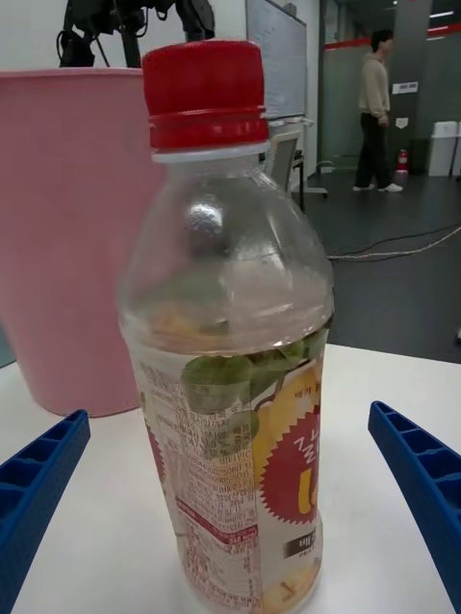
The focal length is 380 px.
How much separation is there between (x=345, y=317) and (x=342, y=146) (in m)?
4.945

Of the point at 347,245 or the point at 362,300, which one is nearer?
the point at 362,300

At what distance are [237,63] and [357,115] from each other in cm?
662.8

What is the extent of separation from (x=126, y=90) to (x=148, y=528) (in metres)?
0.238

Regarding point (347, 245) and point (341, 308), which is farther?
point (347, 245)

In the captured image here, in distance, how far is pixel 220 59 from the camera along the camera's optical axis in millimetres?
84

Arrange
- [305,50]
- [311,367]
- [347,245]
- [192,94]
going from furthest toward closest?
[305,50], [347,245], [311,367], [192,94]

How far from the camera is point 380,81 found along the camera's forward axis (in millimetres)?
4530

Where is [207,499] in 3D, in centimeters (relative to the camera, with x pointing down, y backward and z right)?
(6.3, -12.2, -0.8)

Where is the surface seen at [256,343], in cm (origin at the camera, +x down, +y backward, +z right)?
(0.9, -9.7, 0.7)

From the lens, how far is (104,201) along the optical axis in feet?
0.712

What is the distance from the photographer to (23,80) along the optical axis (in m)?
0.179

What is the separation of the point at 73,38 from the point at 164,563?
0.984 meters

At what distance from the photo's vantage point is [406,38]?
16.374 feet

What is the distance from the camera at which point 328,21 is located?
18.049 feet

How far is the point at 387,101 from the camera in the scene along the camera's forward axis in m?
4.615

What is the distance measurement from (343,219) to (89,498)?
384.6cm

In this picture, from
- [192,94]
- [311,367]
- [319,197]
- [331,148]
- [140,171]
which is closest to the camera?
[192,94]

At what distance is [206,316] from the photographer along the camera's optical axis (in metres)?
0.096

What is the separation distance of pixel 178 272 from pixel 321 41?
6.864m

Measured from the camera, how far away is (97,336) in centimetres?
25.1

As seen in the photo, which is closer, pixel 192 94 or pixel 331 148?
pixel 192 94

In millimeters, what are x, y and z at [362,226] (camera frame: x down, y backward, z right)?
(-741, -3490, 1215)
